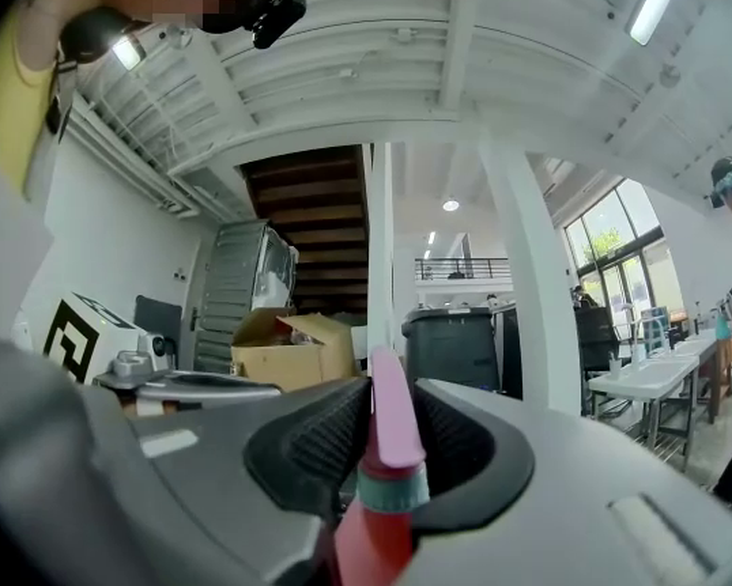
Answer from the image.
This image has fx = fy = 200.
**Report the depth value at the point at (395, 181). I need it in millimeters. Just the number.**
5636

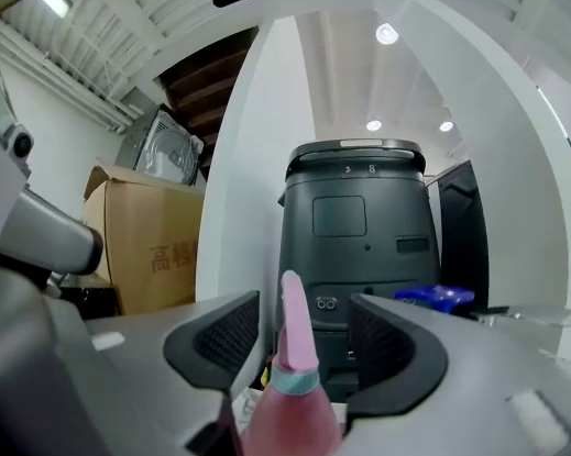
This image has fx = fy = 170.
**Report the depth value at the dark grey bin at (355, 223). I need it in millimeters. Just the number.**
449

